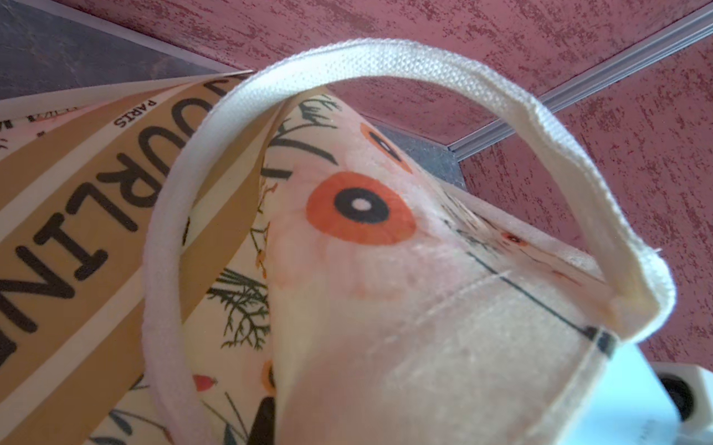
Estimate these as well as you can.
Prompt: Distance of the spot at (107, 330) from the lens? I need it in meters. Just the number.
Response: 0.117

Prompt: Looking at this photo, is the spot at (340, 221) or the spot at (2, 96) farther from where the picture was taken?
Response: spot at (2, 96)

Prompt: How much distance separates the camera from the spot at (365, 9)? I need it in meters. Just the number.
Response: 0.444

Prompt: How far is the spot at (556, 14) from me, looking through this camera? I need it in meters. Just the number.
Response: 0.568

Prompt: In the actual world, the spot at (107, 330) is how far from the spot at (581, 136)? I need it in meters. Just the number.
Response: 0.875

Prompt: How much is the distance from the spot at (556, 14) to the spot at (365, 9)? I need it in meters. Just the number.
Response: 0.295

